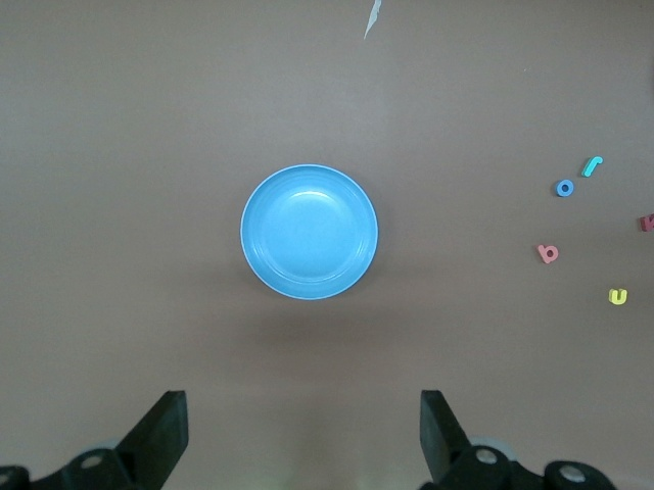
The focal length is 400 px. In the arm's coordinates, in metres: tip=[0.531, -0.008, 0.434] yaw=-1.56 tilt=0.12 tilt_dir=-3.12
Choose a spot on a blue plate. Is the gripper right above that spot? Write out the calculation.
Blue plate: pixel (310, 219)
Going straight down, the gripper lands at: (322, 230)
Error right in the picture ≈ -0.018 m
Error up in the picture ≈ 0.016 m
Picture right, in the arm's axes = (cos(yaw), sin(yaw)) = (cos(-1.56), sin(-1.56)) = (0.011, -1.000)
Picture up, in the arm's axes = (-sin(yaw), cos(yaw)) = (1.000, 0.011)
Move = error right × picture right + error up × picture up = -0.018 × (0.011, -1.000) + 0.016 × (1.000, 0.011) = (0.016, 0.018) m
New position = tip + move = (0.531, -0.008) + (0.016, 0.018) = (0.547, 0.010) m
Distance to move = √(0.016² + 0.018²) = 0.024 m
Lined up (within 0.02 m)? 0.024 ≥ 0.02, so no
